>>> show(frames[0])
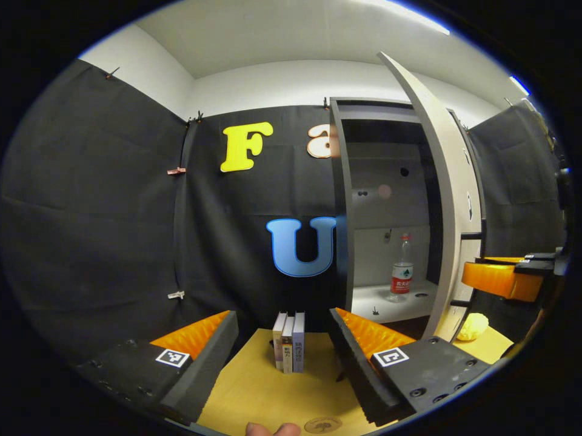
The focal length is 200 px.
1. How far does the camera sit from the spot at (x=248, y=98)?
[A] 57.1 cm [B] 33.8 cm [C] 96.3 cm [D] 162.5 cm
[C]
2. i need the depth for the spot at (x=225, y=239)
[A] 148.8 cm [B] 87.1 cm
[B]
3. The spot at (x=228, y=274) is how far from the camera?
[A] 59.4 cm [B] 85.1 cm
[B]
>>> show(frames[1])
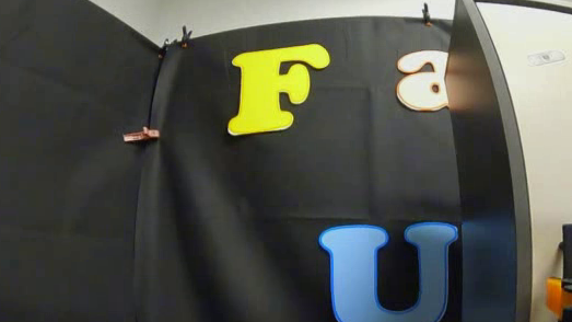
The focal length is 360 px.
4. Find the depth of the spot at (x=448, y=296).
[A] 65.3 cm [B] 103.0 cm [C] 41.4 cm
[A]
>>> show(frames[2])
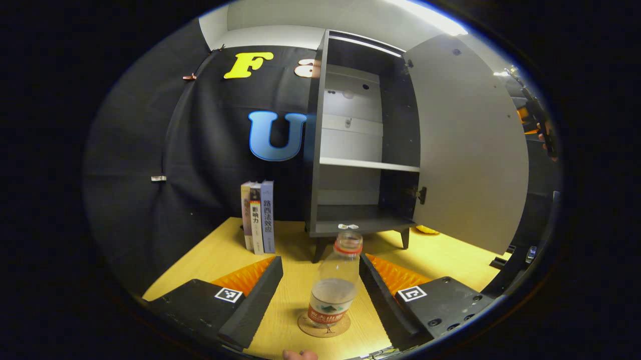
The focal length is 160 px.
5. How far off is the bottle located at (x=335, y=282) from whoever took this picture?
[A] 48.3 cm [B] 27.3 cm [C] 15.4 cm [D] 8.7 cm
[C]
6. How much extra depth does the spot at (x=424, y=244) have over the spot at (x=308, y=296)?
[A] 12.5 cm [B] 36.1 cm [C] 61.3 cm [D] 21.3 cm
[D]
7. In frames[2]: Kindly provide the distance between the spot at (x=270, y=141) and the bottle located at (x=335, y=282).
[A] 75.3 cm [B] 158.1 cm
[A]
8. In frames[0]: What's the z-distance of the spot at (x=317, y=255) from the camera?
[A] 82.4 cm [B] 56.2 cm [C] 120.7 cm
[A]
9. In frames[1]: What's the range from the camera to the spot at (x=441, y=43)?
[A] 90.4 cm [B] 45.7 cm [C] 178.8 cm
[A]
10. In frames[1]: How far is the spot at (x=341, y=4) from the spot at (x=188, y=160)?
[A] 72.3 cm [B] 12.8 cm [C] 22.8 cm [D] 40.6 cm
[A]
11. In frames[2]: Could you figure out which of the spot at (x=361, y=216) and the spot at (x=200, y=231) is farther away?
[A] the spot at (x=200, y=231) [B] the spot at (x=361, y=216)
[A]
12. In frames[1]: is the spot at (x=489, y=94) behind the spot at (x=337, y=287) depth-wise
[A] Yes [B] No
[B]
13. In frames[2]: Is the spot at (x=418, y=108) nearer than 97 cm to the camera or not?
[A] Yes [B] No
[A]
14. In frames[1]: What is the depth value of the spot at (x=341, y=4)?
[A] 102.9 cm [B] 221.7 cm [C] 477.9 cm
[A]
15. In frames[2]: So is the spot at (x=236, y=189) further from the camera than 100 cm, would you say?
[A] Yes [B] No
[B]
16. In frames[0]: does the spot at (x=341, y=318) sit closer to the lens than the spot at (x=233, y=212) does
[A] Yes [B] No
[A]
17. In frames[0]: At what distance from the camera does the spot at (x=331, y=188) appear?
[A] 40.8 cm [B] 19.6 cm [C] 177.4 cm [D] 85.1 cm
[D]
